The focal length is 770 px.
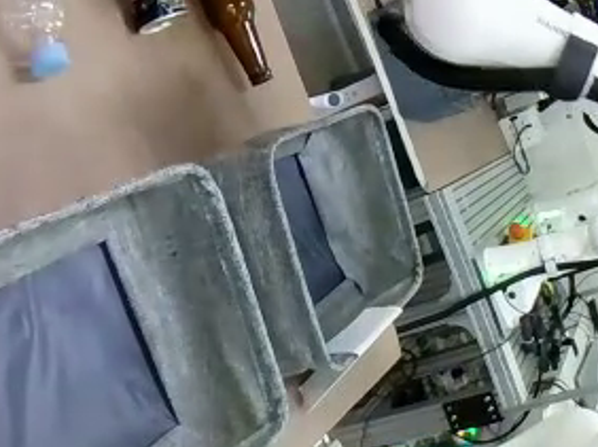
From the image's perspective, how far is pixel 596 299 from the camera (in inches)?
79.94

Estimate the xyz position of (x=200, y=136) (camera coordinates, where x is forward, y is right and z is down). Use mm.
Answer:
(799, -103, -92)

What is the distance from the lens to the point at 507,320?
1.582 meters

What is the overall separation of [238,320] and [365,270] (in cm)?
29.0

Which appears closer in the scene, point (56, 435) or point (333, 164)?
point (56, 435)

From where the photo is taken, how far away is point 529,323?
1.669 meters

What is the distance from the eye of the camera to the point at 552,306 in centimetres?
174.2

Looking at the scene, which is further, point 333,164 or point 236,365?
point 333,164

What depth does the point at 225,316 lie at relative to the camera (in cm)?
57.7

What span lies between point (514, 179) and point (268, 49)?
1.103 meters

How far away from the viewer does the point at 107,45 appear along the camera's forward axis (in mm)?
722

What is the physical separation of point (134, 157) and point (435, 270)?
971 mm

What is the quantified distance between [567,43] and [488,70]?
0.206ft

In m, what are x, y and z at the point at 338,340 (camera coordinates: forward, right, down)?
(0.733, 0.037, 0.112)

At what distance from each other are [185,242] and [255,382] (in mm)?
119

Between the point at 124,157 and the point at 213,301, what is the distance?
0.192 m

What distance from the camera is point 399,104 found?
1.459 metres

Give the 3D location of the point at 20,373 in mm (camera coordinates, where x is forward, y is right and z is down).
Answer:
(498, -192, 97)

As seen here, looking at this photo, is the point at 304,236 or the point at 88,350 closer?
the point at 88,350

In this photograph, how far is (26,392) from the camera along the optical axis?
49.9cm

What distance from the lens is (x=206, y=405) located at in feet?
1.957
